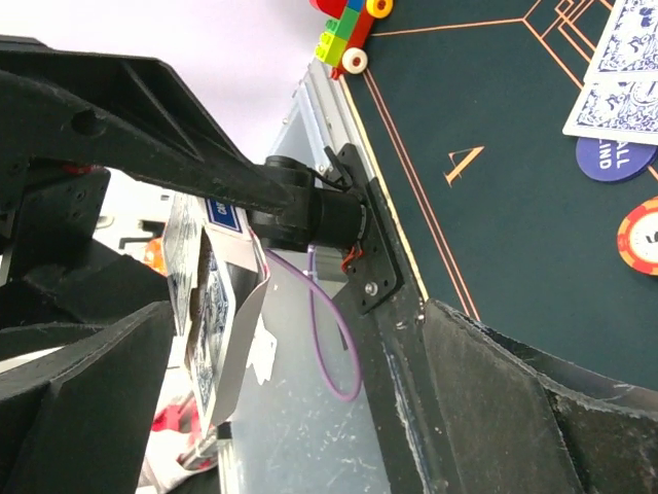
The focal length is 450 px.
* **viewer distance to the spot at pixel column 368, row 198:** 487 millimeters.
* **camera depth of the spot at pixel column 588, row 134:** 292 millimeters.
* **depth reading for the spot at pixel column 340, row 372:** 502 millimeters.
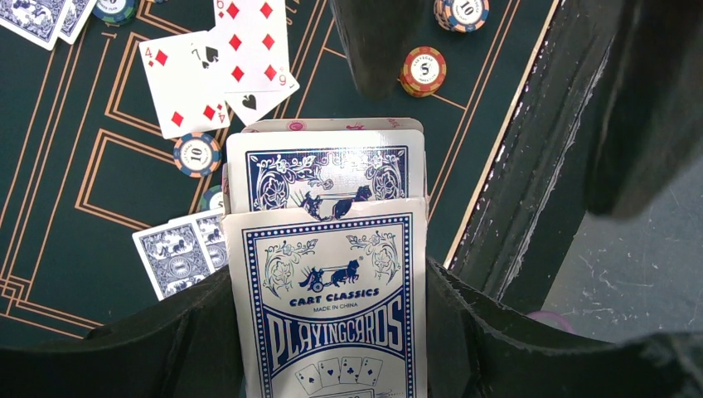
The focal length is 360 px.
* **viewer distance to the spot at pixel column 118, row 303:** 343 millimeters.
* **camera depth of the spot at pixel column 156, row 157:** 330 millimeters.
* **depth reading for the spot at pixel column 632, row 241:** 377 millimeters.
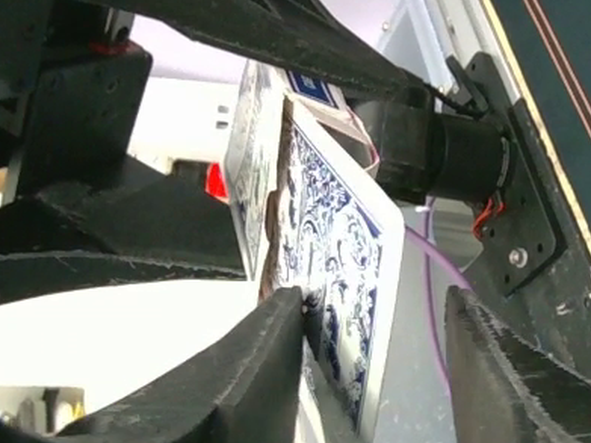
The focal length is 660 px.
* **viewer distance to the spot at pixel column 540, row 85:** 461 millimeters.
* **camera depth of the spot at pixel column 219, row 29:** 159 millimeters.
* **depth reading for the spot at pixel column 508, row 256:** 464 millimeters.
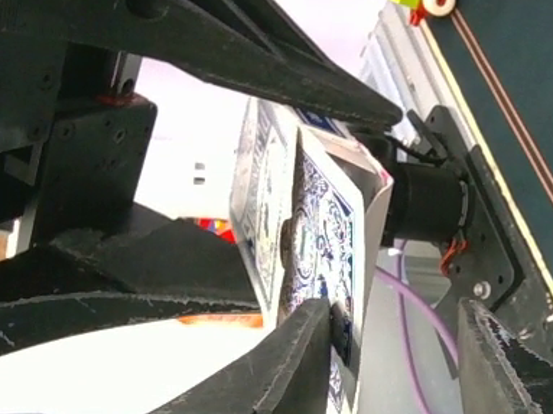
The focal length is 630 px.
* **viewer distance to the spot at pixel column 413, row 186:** 467 millimeters.
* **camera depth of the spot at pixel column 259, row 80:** 168 millimeters.
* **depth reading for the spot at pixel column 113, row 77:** 213 millimeters.
